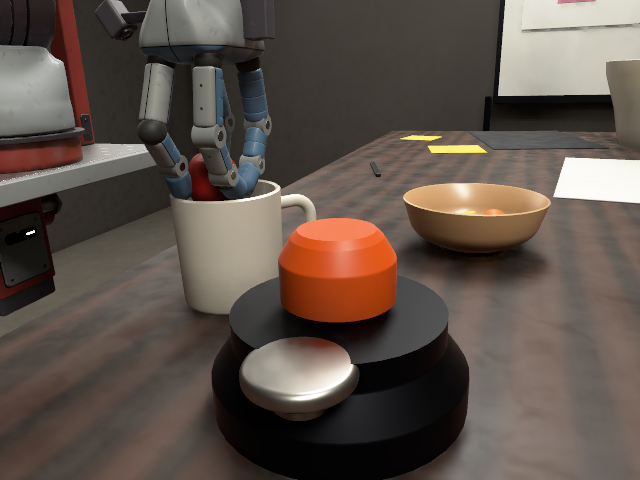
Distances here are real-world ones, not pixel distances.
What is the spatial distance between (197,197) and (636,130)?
1.183 meters

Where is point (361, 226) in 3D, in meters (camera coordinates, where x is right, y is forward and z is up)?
(0.023, 0.281, 0.007)

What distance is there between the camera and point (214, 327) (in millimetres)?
393

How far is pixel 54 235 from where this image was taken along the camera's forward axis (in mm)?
2954

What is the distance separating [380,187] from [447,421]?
0.644 meters

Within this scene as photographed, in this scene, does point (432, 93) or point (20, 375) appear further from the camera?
point (432, 93)

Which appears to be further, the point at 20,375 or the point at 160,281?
the point at 160,281

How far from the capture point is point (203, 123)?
342mm

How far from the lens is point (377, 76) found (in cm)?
319.9

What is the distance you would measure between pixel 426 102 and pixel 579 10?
92.2 cm

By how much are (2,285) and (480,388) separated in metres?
0.654

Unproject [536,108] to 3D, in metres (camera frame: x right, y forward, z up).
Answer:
(1.261, 2.960, 0.766)

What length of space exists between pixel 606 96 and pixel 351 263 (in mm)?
3040

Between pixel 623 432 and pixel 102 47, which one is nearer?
pixel 623 432

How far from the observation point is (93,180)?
2.193 ft

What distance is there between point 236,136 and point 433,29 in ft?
4.941

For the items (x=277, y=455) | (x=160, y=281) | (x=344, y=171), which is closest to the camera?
(x=277, y=455)

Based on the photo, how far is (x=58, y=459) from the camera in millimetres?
259

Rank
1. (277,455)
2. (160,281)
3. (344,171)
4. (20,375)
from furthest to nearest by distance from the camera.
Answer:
(344,171) > (160,281) > (20,375) > (277,455)

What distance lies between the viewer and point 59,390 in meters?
0.318

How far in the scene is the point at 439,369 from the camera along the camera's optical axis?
0.261 m

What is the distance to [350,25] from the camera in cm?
316.0

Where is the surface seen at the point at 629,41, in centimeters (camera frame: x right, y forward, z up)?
(161.3, 264.8, 103.5)
